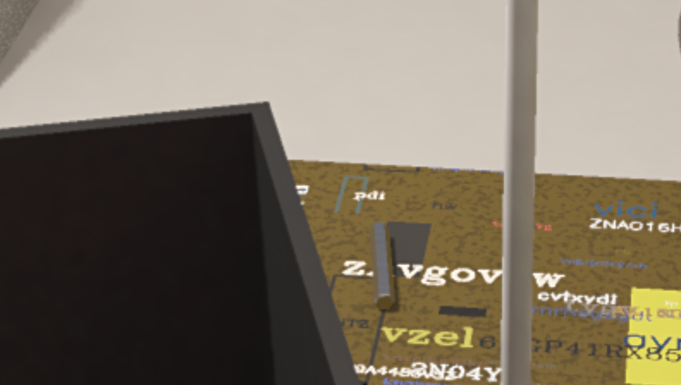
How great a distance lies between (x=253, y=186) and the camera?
665 millimetres

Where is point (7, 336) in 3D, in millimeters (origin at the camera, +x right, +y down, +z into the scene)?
(-99, 43, 675)

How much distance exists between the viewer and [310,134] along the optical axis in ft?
9.759

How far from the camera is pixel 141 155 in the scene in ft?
2.142

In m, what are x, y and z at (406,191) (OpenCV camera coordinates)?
(0.027, 0.000, 0.951)

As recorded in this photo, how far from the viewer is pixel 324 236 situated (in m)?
0.921

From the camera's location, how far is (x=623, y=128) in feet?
9.754

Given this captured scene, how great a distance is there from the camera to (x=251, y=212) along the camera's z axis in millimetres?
669

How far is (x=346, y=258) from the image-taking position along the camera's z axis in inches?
35.66

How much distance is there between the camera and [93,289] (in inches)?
26.47

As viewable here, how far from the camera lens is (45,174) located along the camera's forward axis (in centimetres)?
65.0
